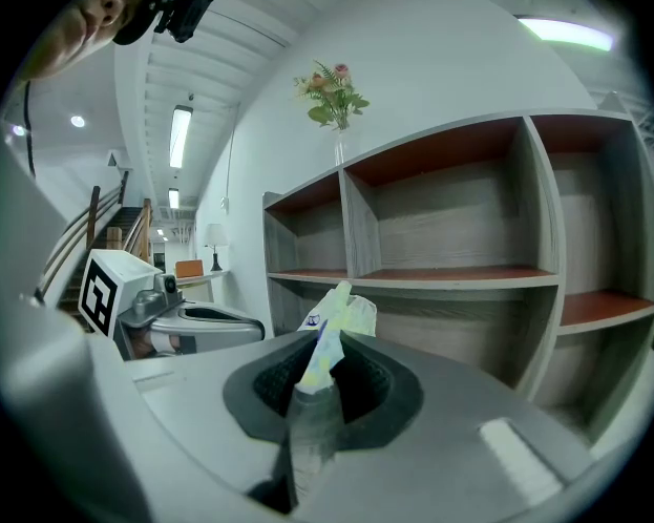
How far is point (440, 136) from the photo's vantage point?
16.0cm

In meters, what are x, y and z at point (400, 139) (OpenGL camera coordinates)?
(0.111, 0.185, -0.190)

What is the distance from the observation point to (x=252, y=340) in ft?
0.451

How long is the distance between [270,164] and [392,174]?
2.208 ft

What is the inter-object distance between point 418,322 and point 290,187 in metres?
0.628

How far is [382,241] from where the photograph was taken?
0.360 metres

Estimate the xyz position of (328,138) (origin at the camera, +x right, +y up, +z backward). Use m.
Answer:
(0.002, 0.410, -0.446)

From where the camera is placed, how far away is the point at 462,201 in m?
0.237

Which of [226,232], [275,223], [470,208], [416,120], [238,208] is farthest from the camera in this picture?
[226,232]

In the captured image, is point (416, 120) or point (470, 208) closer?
point (470, 208)

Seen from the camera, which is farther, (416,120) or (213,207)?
(213,207)

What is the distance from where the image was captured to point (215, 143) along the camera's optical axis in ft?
6.206

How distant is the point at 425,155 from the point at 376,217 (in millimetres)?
171

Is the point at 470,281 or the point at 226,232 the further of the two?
the point at 226,232

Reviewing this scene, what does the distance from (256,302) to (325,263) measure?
0.632 meters

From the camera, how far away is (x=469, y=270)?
0.214 m

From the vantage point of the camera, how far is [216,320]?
5.22 inches

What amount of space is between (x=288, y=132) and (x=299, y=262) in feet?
1.955

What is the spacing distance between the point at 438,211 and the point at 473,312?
212 mm

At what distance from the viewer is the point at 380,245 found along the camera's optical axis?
36.4 cm

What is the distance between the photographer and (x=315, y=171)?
49.5 centimetres

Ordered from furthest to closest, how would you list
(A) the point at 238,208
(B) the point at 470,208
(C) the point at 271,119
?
1. (A) the point at 238,208
2. (C) the point at 271,119
3. (B) the point at 470,208

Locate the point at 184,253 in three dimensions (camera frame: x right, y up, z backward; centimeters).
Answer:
(-469.9, 22.4, -422.7)
